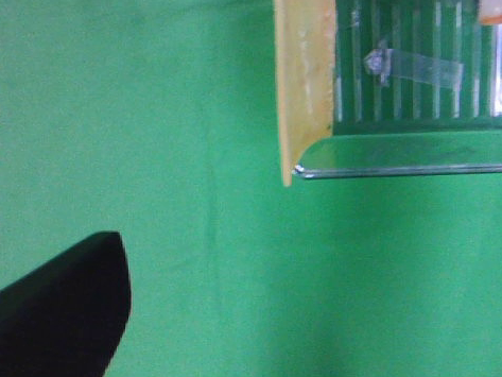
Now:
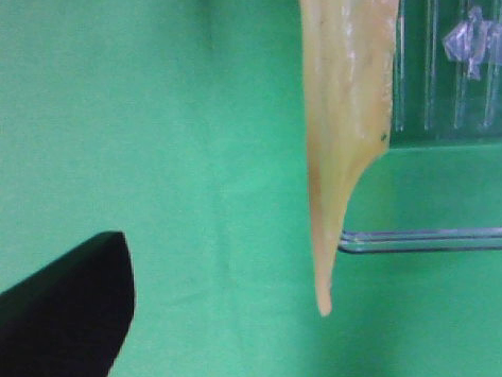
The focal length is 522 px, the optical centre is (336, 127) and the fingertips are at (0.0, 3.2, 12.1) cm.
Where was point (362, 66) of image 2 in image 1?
[312, 71]
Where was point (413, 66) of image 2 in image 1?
[346, 78]
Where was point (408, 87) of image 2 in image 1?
[343, 92]
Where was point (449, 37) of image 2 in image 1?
[367, 59]
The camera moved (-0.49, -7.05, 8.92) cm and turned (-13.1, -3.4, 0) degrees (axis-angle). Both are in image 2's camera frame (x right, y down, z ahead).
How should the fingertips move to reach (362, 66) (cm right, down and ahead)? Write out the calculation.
In image 1: (312, 71)
Lens distortion: small
Corrected for the turn = (312, 71) rotated by (13.1, 3.4, 0) degrees = (343, -55)
Disparity in y = -55 - 66 = -121 px
Pixels from centre = -55 - 127 = -182 px
Depth = (focal length × move down - pixels from centre × move ahead) / disparity = (522 × (-7.05) - (-182) × 8.92) / (-121) = (-3680.1 - (-1623.44)) / (-121) = -2056.66 / (-121) = 17.0 cm
Right of the camera = (x - centre x) × depth / focal length = (362 - 336) × 17.0 / 522 = 0.8 cm
Down from the camera = (y - centre y) × depth / focal length = (66 - 127) × 17.0 / 522 = -2.0 cm
From the fingertips = (right, down, depth) - fingertips = (0.8, -2.0, 17.0) - (0.0, 3.2, 12.1) = (0.8, -5.2, 4.9) cm
Would closing now pinch that exact spot? no
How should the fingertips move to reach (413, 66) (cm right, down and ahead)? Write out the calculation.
In image 1: (346, 78)
Lens distortion: small
Corrected for the turn = (346, 78) rotated by (13.1, 3.4, 0) degrees = (378, -48)
Disparity in y = -48 - 66 = -114 px
Pixels from centre = -48 - 127 = -175 px
Depth = (focal length × move down - pixels from centre × move ahead) / disparity = (522 × (-7.05) - (-175) × 8.92) / (-114) = (-3680.1 - (-1561)) / (-114) = -2119.1 / (-114) = 18.6 cm
Right of the camera = (x - centre x) × depth / focal length = (413 - 336) × 18.6 / 522 = 2.7 cm
Down from the camera = (y - centre y) × depth / focal length = (66 - 127) × 18.6 / 522 = -2.2 cm
From the fingertips = (right, down, depth) - fingertips = (2.7, -2.2, 18.6) - (0.0, 3.2, 12.1) = (2.7, -5.4, 6.5) cm
Would closing now pinch that exact spot? no
